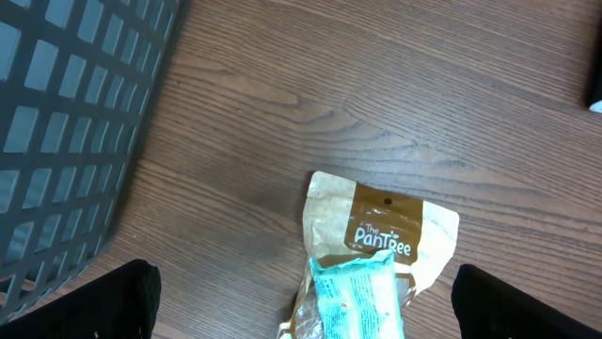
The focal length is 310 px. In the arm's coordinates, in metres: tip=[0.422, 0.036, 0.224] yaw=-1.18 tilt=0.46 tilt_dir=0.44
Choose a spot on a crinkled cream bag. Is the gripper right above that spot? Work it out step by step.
Crinkled cream bag: pixel (362, 219)
Where the gripper would land: (306, 205)
Gap right in the picture ≈ 0.052 m
Gap up in the picture ≈ -0.012 m
Picture right, in the arm's axes = (cos(yaw), sin(yaw)) = (cos(-1.18), sin(-1.18)) = (0.381, -0.925)
Picture up, in the arm's axes = (-sin(yaw), cos(yaw)) = (0.925, 0.381)
Move = gap right × picture right + gap up × picture up = 0.052 × (0.381, -0.925) + (-0.012) × (0.925, 0.381) = (0.009, -0.053) m
Target = tip + move = (0.422, 0.036) + (0.009, -0.053) = (0.431, -0.017) m
Distance to move = √(0.009² + (-0.053)²) = 0.054 m
Lined up (within 0.02 m)? 0.054 ≥ 0.02, so no
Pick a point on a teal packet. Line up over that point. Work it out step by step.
Teal packet: pixel (356, 288)
Where the gripper would land: (306, 205)
Gap right in the picture ≈ 0.044 m
Gap up in the picture ≈ -0.069 m
Picture right, in the arm's axes = (cos(yaw), sin(yaw)) = (cos(-1.18), sin(-1.18)) = (0.381, -0.925)
Picture up, in the arm's axes = (-sin(yaw), cos(yaw)) = (0.925, 0.381)
Move = gap right × picture right + gap up × picture up = 0.044 × (0.381, -0.925) + (-0.069) × (0.925, 0.381) = (-0.047, -0.067) m
Target = tip + move = (0.422, 0.036) + (-0.047, -0.067) = (0.375, -0.031) m
Distance to move = √((-0.047)² + (-0.067)²) = 0.082 m
Lined up already (within 0.02 m)? 0.082 ≥ 0.02, so no
